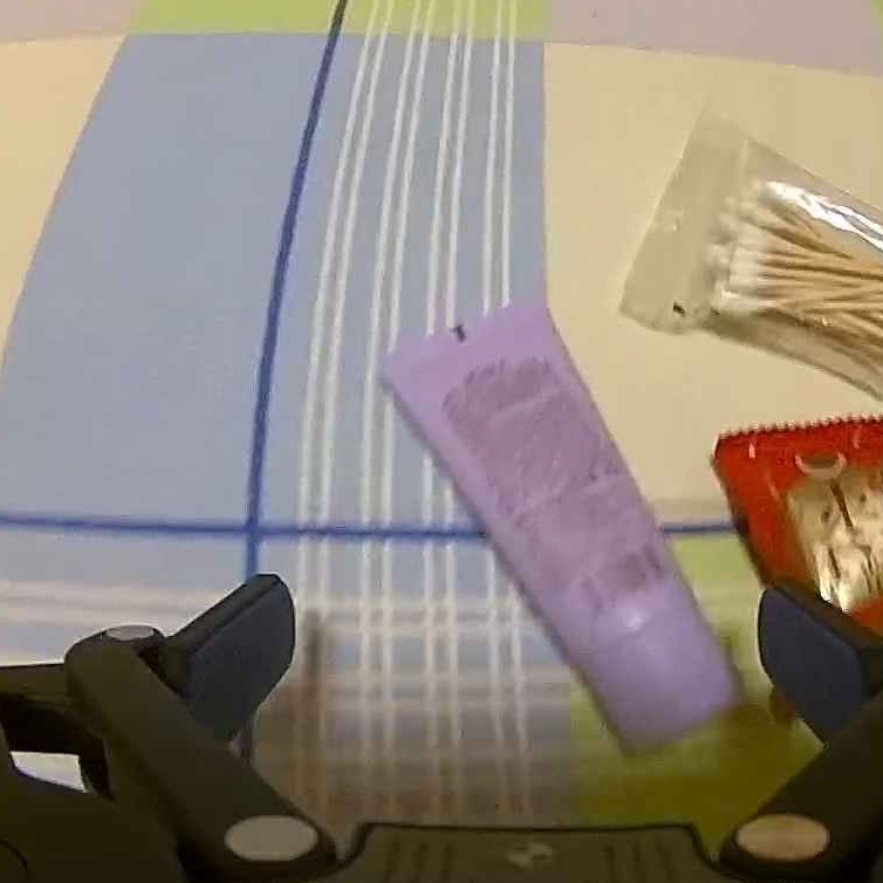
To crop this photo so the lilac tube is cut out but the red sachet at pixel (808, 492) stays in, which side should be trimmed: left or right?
Left
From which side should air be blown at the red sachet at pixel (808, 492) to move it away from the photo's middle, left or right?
Left
